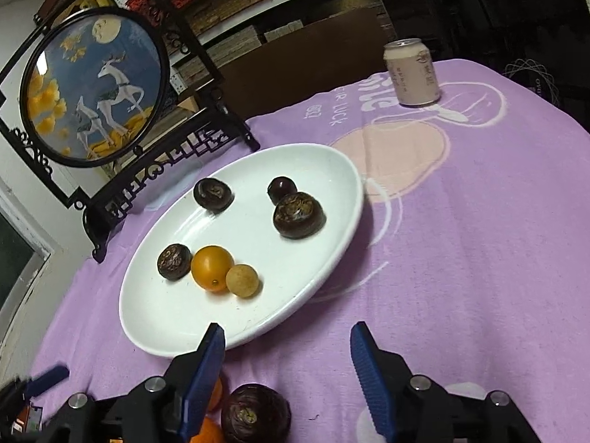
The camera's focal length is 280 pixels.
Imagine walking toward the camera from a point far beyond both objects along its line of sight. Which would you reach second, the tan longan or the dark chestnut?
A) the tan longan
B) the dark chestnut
B) the dark chestnut
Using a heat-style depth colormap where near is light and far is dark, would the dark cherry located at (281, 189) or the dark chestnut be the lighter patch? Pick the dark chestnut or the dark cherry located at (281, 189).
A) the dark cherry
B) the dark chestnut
B) the dark chestnut
